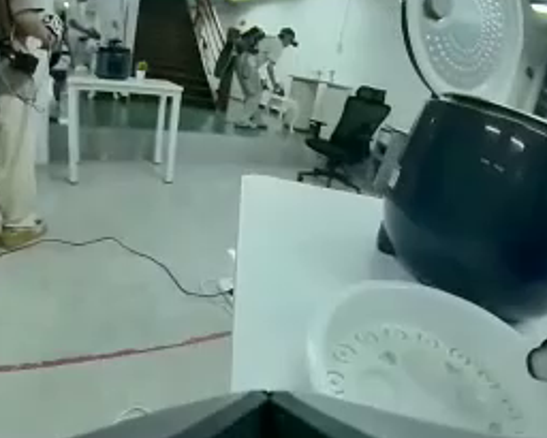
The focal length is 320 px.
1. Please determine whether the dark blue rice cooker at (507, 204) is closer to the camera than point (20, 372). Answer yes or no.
Yes.
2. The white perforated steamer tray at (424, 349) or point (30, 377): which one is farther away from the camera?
The farther one is point (30, 377).
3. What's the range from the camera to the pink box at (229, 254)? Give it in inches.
I can't tell, because I don't see any pink box.
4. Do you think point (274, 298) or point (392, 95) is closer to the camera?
Point (274, 298), by the look of it.
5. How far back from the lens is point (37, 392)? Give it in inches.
Roughly 30.2 inches from the viewpoint.
